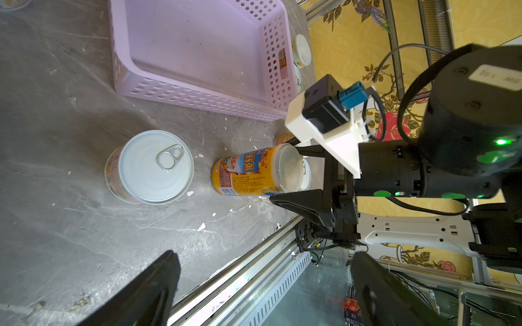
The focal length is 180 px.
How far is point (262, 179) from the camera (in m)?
0.246
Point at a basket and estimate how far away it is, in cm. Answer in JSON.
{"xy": [204, 55], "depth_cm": 33.2}
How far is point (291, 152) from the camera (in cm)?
25.4
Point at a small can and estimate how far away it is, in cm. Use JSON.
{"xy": [265, 171], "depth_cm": 24.2}
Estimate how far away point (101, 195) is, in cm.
20.2
